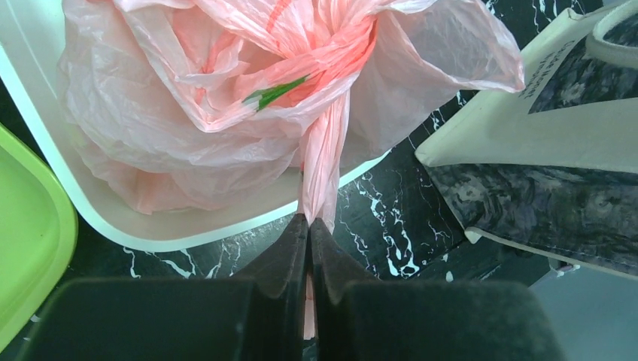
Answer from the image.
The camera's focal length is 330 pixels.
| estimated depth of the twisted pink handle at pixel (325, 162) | 14.2 cm |
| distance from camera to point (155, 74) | 14.3 cm |
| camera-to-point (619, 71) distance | 29.0 cm |
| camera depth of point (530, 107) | 35.5 cm |
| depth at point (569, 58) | 36.0 cm |
